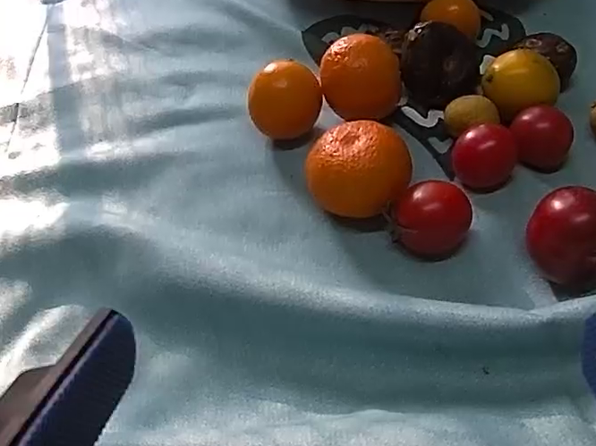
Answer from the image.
Question: Which way would a fan aimed from the red cherry tomato at pixel (433, 214) at the dark red fruit at pixel (577, 227) push the air, left or right as seen by the camera?
Answer: Right.

Question: When shrinking the frame from the left edge only, which survives the crop longest, the dark red fruit at pixel (577, 227) or the red cherry tomato at pixel (433, 214)?
Answer: The dark red fruit.

